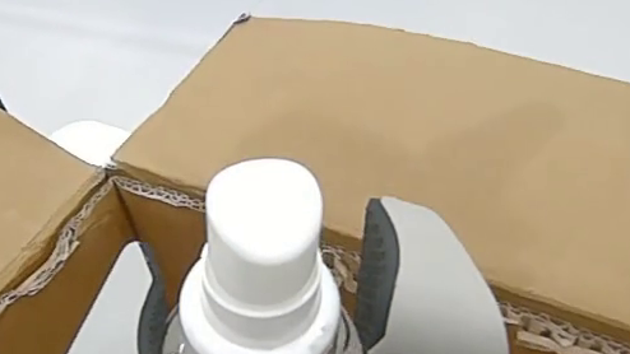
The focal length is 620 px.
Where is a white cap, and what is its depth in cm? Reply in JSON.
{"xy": [265, 209], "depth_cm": 8.4}
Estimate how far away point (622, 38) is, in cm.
148.3
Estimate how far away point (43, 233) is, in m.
0.25
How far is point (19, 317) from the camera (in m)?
0.25
